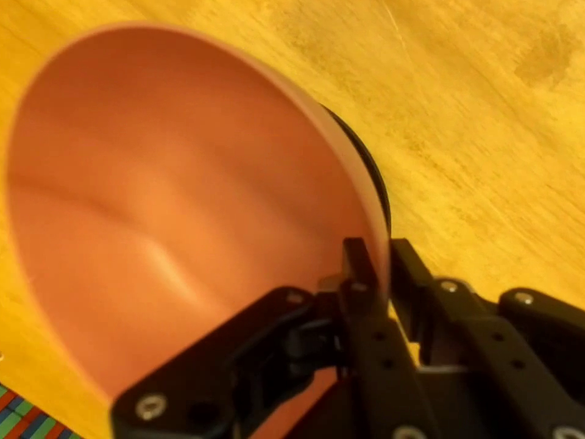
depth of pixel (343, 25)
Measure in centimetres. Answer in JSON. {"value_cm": 29.7}
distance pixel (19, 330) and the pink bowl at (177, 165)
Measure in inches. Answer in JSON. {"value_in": 10.6}
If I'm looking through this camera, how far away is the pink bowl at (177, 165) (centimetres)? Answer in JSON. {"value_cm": 22.3}
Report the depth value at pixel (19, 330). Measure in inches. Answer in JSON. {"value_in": 15.1}
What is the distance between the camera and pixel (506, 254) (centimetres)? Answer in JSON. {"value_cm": 33.1}
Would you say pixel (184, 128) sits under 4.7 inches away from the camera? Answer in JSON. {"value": false}
